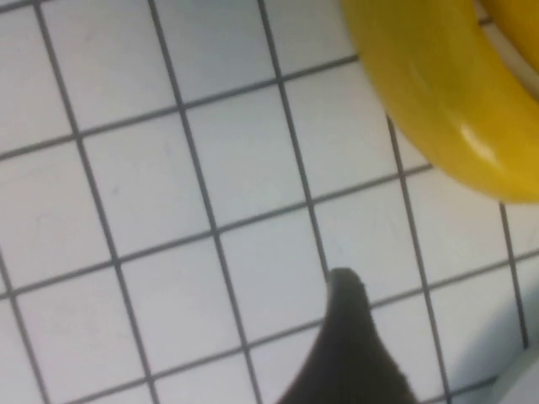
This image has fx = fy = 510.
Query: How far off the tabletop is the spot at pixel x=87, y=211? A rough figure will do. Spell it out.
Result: zero inches
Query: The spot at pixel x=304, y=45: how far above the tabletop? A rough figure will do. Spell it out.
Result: zero inches
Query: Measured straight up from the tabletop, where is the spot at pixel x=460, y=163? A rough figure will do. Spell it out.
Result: one inch
